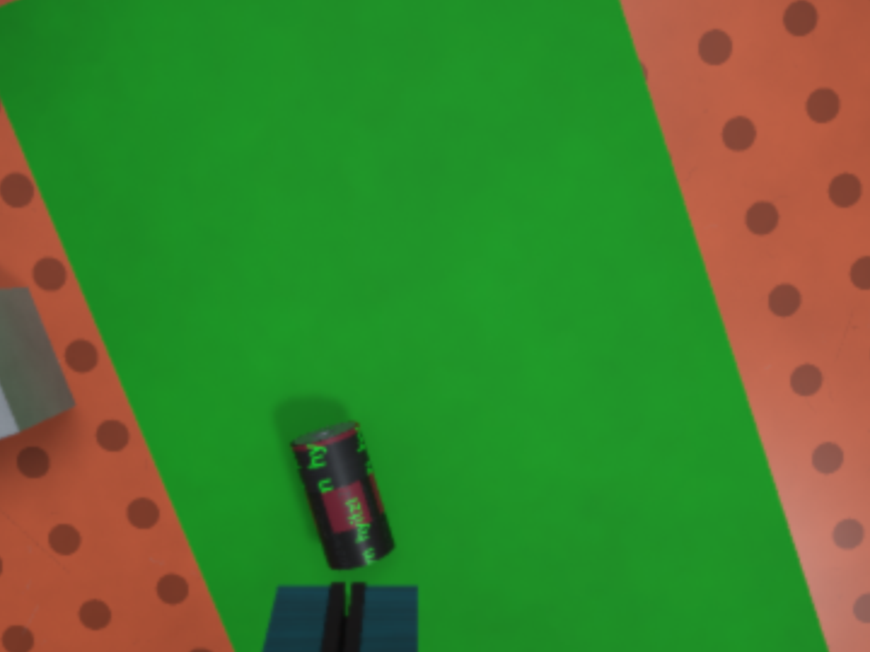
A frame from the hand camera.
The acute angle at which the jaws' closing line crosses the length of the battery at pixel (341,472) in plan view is 74°.
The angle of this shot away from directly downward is 5°.
